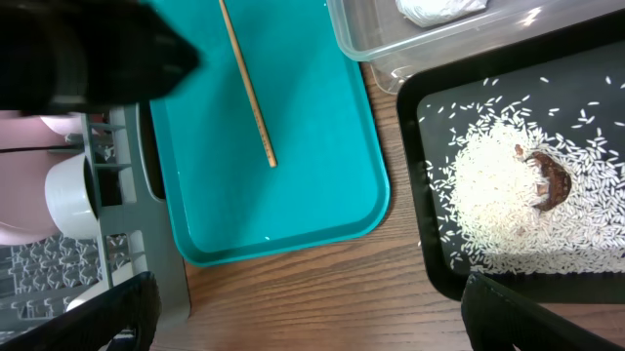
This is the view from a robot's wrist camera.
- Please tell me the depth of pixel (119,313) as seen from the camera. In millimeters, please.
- Roughly 76 mm
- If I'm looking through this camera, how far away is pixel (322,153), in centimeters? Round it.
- Roughly 34 cm
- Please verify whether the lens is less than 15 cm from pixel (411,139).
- No
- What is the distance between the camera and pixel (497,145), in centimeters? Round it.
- Roughly 26 cm
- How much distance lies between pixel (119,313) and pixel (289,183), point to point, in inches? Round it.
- Roughly 11 in
